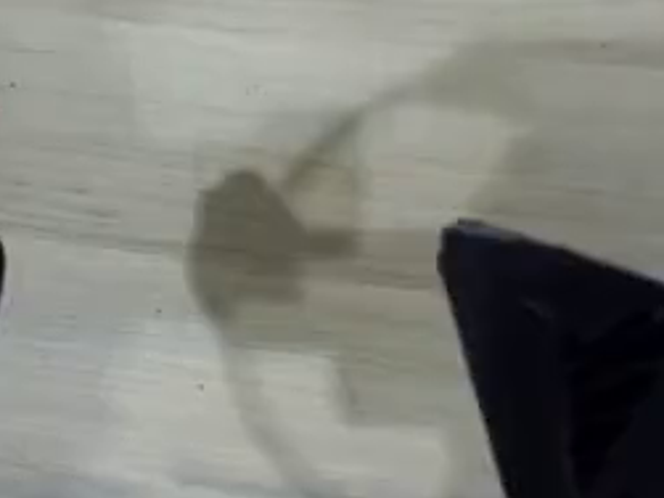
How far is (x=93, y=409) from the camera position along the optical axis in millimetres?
387

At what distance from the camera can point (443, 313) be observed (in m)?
0.375

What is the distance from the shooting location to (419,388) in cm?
37.9

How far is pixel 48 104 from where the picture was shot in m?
0.374

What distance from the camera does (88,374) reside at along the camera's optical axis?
0.386 meters

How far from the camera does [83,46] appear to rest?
37.1cm

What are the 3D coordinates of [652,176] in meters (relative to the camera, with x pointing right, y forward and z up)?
(0.114, 0.365, 0.027)

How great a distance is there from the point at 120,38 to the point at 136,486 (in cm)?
17.9

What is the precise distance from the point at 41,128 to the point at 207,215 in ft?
0.251

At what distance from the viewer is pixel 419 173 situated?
0.370 meters

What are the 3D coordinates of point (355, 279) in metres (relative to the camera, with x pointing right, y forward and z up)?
(0.008, 0.375, -0.011)

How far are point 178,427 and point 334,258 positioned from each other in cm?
9.2

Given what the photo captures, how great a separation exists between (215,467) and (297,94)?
5.92 inches

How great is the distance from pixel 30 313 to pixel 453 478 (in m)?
0.178

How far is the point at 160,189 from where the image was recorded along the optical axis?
0.376 m

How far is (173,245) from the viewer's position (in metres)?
0.378

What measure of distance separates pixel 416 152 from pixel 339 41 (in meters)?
0.051

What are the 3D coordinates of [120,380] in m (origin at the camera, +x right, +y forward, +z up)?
(-0.085, 0.385, -0.053)
